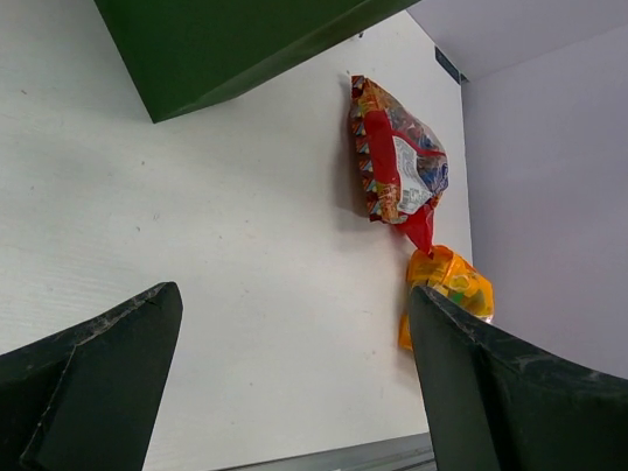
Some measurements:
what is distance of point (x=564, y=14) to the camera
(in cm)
Maybe 81.7 cm.
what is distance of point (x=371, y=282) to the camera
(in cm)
Maybe 60.1 cm.
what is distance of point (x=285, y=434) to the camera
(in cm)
Maybe 44.8 cm.
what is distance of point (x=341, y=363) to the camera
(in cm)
Maybe 52.9 cm.
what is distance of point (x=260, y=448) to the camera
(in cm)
Maybe 42.2 cm.
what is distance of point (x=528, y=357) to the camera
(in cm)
Maybe 8.5 cm.
